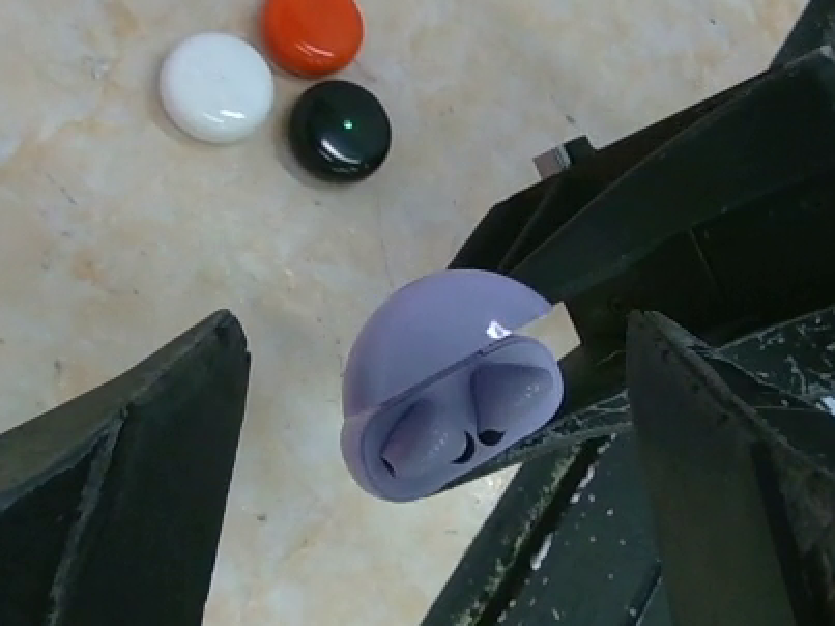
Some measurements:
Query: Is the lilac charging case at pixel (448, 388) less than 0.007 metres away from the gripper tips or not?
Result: No.
